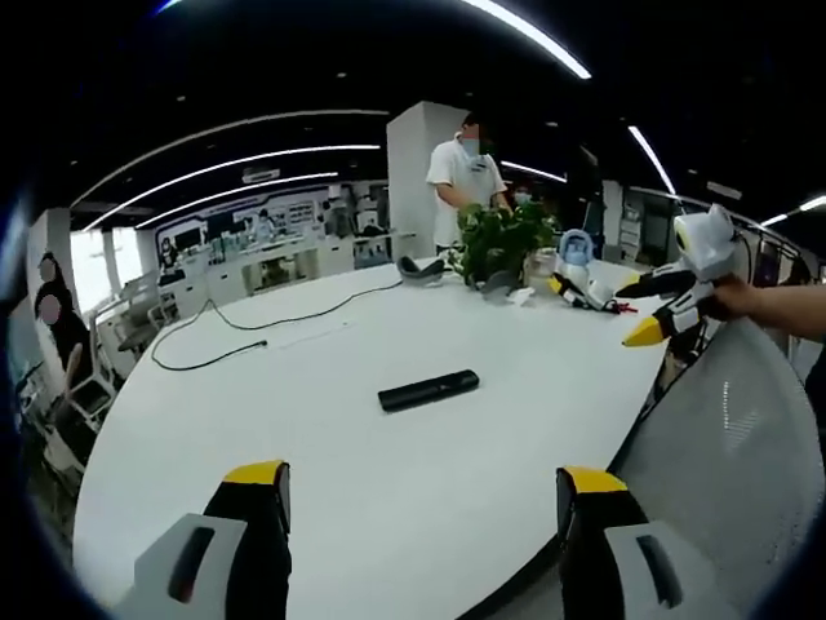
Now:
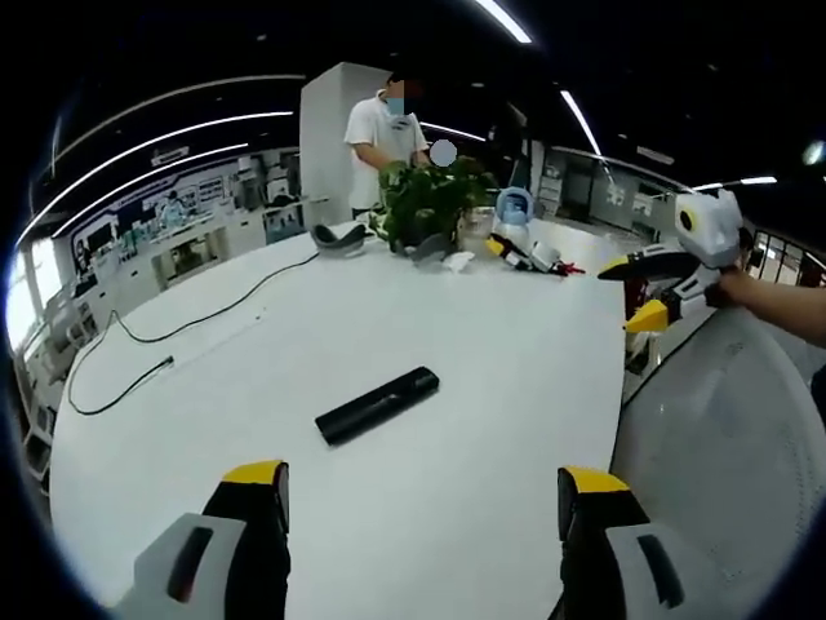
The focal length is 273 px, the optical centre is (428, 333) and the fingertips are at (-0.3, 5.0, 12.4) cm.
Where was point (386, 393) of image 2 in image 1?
[438, 383]
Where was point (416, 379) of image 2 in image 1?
[463, 377]
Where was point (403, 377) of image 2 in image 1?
[453, 375]
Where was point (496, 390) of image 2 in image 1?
[526, 394]
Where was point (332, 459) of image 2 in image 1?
[383, 422]
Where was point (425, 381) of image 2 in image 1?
[469, 380]
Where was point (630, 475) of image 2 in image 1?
[639, 476]
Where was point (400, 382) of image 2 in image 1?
[450, 378]
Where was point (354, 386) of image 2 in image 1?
[414, 378]
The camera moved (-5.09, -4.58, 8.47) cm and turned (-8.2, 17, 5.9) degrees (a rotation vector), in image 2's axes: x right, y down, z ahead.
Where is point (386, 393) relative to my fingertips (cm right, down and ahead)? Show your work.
Match in image 1: (438, 383)
Lens distortion: small
With the camera's turn undone = (438, 383) rotated by (8.2, -17, -5.9) degrees = (359, 347)
Disparity in y = 347 - 393 = -46 px
Pixels from centre = 347 - 333 = 14 px
Depth = (focal length * move down - pixels from centre * move ahead) / disparity = (273 * (-4.58) - 14 * 8.47) / (-46) = (-1250.34 - 118.58) / (-46) = -1368.92 / (-46) = 29.8 cm
Right of the camera ~ -4.6 cm
Down from the camera ~ 6.8 cm
Offset = (right, down, depth) - fingertips = (-4.6, 6.8, 29.8) - (-0.3, 5.0, 12.4) = (-4.3, 1.8, 17.4) cm
Between the fingers? no
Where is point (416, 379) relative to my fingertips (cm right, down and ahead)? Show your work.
Match in image 1: (463, 377)
Lens distortion: small
With the camera's turn undone = (463, 377) rotated by (8.2, -17, -5.9) degrees = (384, 338)
Disparity in y = 338 - 379 = -41 px
Pixels from centre = 338 - 333 = 5 px
Depth = (focal length * move down - pixels from centre * move ahead) / disparity = (273 * (-4.58) - 5 * 8.47) / (-41) = (-1250.34 - 42.35) / (-41) = -1292.69 / (-41) = 31.5 cm
Right of the camera = (x - centre x) * depth / focal length = (416 - 428) * 31.5 / 273 = -1.4 cm
Down from the camera = (y - centre y) * depth / focal length = (379 - 333) * 31.5 / 273 = 5.3 cm
Offset = (right, down, depth) - fingertips = (-1.4, 5.3, 31.5) - (-0.3, 5.0, 12.4) = (-1.1, 0.3, 19.1) cm
Between the fingers? no
